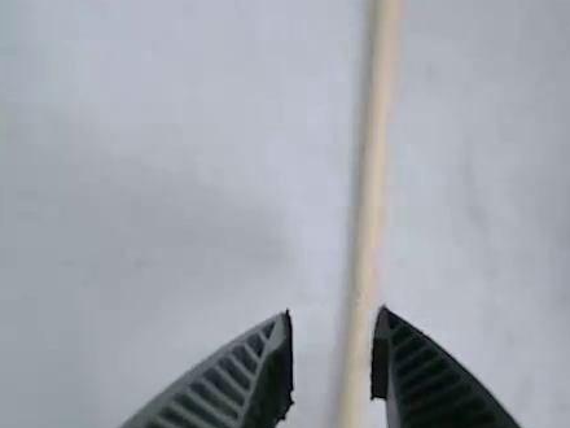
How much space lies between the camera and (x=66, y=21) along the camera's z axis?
0.159 meters

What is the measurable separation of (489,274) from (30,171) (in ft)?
0.435

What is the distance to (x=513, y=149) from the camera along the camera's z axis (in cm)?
15.1

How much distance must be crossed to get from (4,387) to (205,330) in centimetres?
6.9

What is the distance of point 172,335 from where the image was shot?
0.584ft

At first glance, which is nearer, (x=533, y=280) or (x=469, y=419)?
(x=469, y=419)

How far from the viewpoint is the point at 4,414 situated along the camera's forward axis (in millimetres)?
194

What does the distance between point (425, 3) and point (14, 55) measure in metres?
0.109

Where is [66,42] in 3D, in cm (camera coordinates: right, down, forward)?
(-5.8, -4.5, 16.1)

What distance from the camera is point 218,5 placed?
0.496 ft

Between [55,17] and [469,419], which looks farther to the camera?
[55,17]

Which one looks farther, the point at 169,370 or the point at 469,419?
the point at 169,370

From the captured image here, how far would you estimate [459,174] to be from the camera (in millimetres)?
155

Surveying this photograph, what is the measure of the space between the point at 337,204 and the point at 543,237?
0.185ft

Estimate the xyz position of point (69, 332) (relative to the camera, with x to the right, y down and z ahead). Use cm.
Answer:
(-6.5, 3.6, 18.3)

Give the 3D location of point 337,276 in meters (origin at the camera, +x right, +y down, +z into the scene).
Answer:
(0.015, 0.018, 0.167)

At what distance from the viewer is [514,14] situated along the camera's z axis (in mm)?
142

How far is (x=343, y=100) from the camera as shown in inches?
6.06

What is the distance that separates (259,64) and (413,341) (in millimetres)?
81

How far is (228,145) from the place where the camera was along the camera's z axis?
0.526 ft

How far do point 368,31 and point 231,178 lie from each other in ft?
0.173
